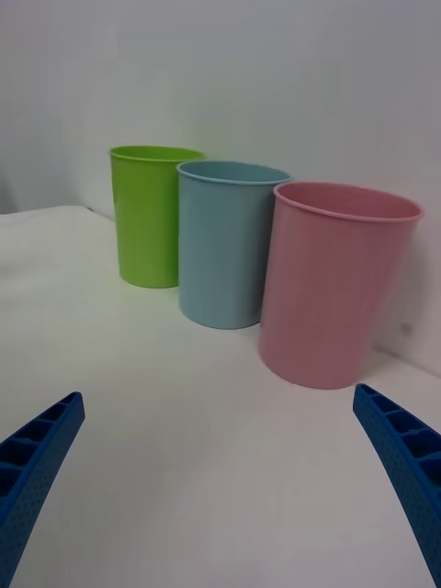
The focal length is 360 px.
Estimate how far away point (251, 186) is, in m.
0.44
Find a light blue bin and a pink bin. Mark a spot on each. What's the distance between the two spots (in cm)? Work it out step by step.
Light blue bin: at (225, 223), depth ≈ 46.7 cm
Pink bin: at (330, 266), depth ≈ 37.1 cm
Gap in the image plane ≈ 12.3 cm
Depth gap = 46.7 − 37.1 = 9.6 cm
Distance = √(gap in the image plane² + depth gap²) = √(12.3² + 9.6²) = 15.6 cm
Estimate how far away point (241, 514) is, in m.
0.31
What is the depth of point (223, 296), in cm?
52.5
